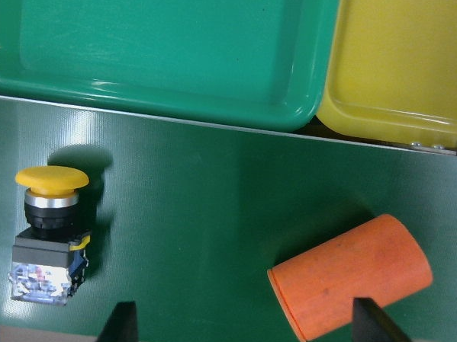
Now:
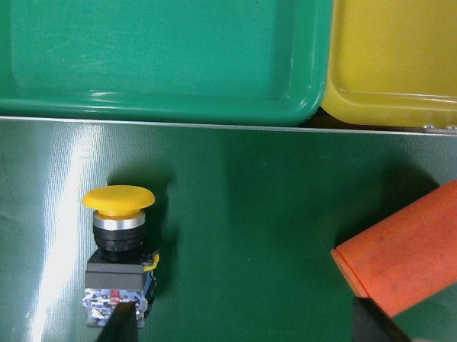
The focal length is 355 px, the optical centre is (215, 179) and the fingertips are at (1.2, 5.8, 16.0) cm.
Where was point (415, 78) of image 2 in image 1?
[410, 97]
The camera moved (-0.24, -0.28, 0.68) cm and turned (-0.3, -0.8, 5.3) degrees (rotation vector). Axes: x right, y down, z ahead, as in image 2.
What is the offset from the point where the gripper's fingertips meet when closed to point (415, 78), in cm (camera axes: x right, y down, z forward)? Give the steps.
In image 1: (410, 97)
Lens distortion: small
Corrected for the turn = (410, 97) rotated by (0.3, 0.8, -5.3) degrees = (408, 76)
Parallax in x = 408 − 415 = -7 px, too small to triangulate
Estimated depth ≈ 26.4 cm
Right of the camera = (x − centre x) × depth / focal length = (415 − 215) × 26.4 / 355 = 14.9 cm
Down from the camera = (y − centre y) × depth / focal length = (78 − 179) × 26.4 / 355 = -7.5 cm
Offset = (right, down, depth) − fingertips = (14.9, -7.5, 26.4) − (1.2, 5.8, 16.0) = (13.7, -13.3, 10.4) cm
Is that point where the fingertips would close? no
